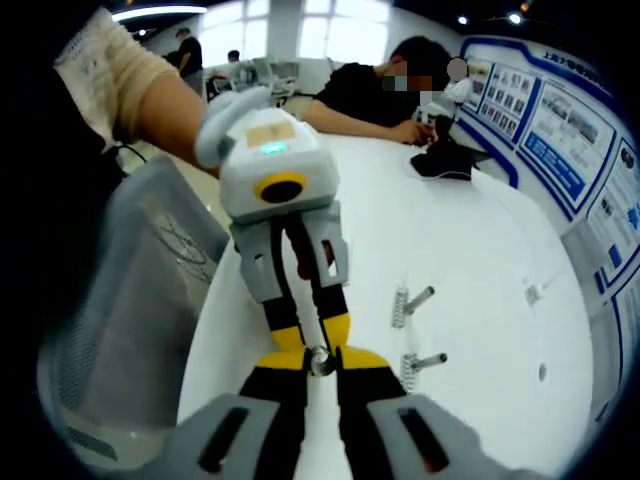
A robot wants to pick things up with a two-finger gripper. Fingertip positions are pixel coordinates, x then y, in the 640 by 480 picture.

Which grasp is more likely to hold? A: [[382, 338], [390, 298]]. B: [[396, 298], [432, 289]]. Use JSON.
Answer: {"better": "B", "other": "misses"}

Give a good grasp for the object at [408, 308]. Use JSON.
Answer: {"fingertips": [[412, 319], [414, 283]]}

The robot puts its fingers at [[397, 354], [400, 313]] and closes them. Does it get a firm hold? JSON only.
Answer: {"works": false, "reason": "misses"}

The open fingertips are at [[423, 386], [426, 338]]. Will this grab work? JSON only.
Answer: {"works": true}

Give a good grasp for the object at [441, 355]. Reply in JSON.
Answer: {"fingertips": [[426, 338], [428, 387]]}

